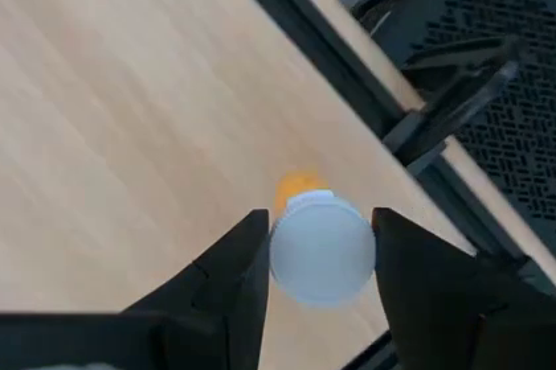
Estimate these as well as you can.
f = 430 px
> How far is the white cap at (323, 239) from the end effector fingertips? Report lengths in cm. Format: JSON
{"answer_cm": 0.7}
